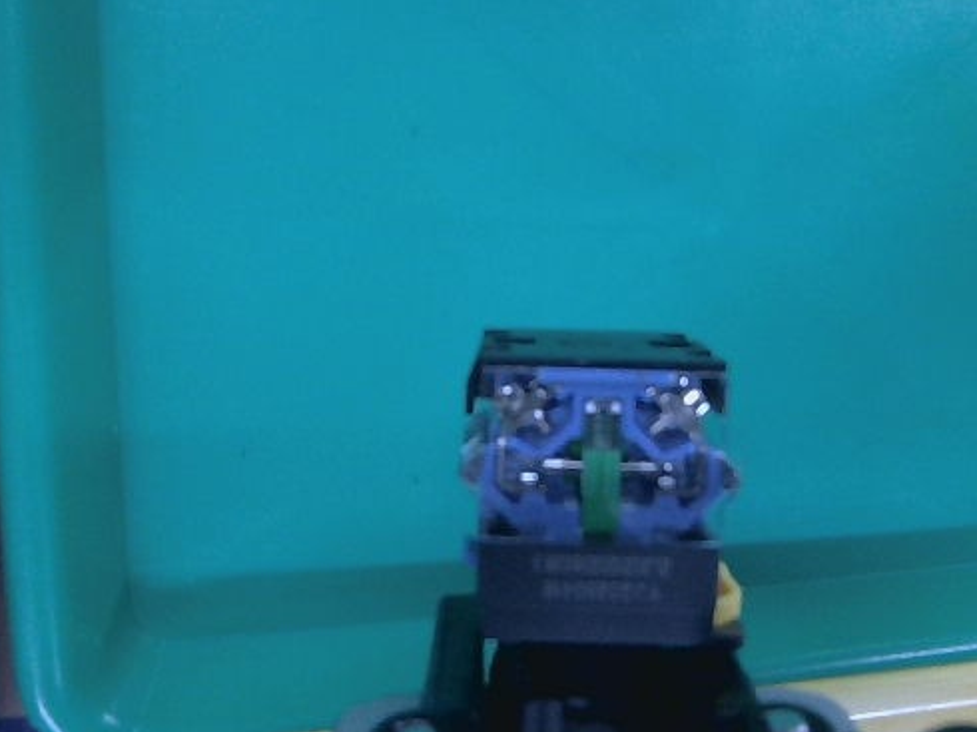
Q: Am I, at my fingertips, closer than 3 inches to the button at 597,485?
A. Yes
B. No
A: A.
